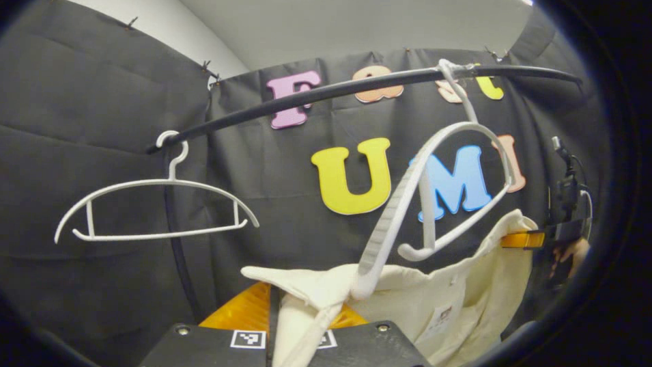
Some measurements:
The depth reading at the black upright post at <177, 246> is 30.5 cm.
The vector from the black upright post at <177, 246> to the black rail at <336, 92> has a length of 37.6 cm.
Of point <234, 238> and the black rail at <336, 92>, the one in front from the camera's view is the black rail at <336, 92>.
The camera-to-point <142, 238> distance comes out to 22.6 cm.
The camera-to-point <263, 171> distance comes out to 93.9 cm.
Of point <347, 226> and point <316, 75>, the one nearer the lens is point <347, 226>.
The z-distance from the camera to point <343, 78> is 99.1 cm.
